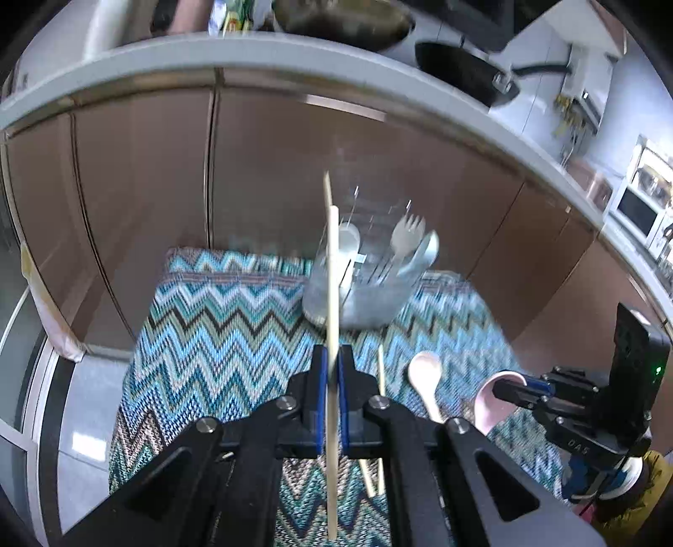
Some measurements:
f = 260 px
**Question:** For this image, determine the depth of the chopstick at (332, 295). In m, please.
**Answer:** 0.128 m or so.

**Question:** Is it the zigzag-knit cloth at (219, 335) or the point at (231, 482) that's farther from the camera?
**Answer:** That's the zigzag-knit cloth at (219, 335).

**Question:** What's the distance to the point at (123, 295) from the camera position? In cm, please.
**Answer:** It's about 41.7 cm away.

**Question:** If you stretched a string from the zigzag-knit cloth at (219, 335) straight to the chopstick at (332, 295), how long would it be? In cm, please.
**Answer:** About 21.6 cm, straight-line.

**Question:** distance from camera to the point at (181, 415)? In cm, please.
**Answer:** Depth: 20.1 cm.

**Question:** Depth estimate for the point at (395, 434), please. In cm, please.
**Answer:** Somewhere near 6.6 cm.

